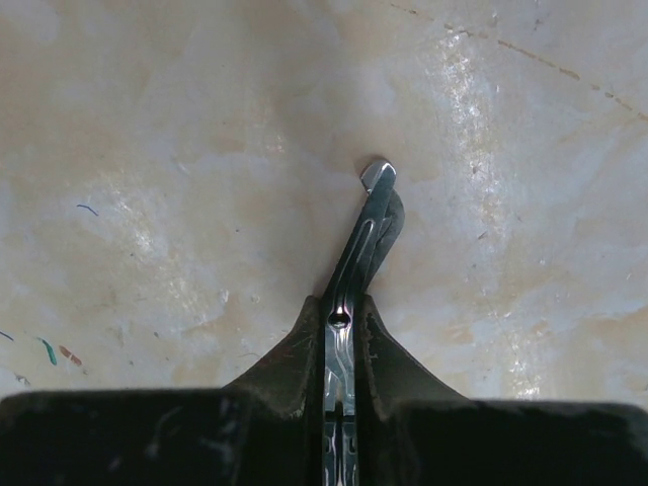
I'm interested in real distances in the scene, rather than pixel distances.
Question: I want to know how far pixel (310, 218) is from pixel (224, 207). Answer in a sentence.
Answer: The distance of pixel (310, 218) from pixel (224, 207) is about 2.7 centimeters.

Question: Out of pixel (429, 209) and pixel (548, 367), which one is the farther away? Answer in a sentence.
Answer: Ranking pixel (429, 209) and pixel (548, 367) by depth, the farther comes out as pixel (548, 367).

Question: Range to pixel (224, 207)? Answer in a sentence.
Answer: The distance between the lens and pixel (224, 207) is 13.8 centimeters.

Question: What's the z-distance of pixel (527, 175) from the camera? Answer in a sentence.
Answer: The picture puts pixel (527, 175) at a depth of 12.7 centimeters.

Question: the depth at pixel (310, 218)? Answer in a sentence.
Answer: Looking through the camera, pixel (310, 218) is about 13.8 centimeters away.

